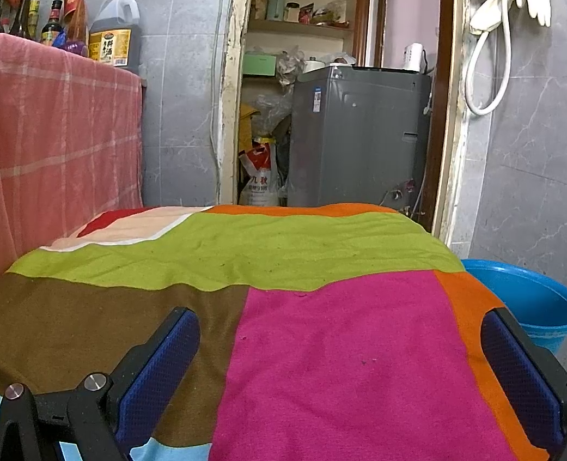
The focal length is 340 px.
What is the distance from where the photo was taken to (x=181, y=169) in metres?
0.857

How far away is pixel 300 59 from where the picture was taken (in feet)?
6.205

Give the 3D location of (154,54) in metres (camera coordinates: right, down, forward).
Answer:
(-0.354, -0.444, 0.740)

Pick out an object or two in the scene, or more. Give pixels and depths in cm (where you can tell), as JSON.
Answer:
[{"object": "pink checked cloth", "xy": [8, 151]}, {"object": "grey washing machine", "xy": [363, 135], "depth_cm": 128.1}]

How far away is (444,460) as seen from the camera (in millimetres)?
129

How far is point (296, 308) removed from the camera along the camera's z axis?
26.1 cm

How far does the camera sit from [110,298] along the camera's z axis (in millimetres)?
248

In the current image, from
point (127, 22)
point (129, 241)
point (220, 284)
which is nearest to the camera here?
point (220, 284)

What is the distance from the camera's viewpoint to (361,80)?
1204 millimetres

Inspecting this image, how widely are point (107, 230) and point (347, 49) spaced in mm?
2138

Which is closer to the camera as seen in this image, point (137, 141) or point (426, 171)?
point (137, 141)

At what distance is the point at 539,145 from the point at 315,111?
2.883ft

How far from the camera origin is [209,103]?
2.675 ft

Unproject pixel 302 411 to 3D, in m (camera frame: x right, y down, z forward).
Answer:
(0.007, 0.099, 0.164)

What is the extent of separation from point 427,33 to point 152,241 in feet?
5.028

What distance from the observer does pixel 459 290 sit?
26.2 cm

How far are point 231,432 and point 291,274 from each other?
0.183m

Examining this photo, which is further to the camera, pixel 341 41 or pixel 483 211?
pixel 341 41
